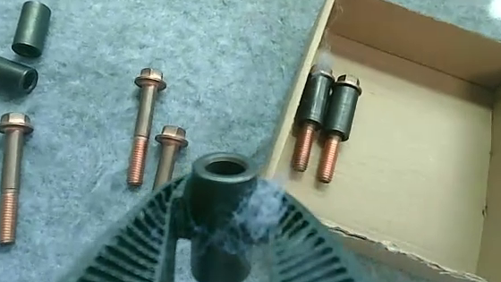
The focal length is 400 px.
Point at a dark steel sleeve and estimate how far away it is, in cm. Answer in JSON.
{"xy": [31, 26], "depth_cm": 26.4}
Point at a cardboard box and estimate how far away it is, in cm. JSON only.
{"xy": [423, 196], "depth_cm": 26.4}
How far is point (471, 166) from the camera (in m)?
0.277
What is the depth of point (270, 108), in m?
0.277
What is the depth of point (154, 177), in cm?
24.9
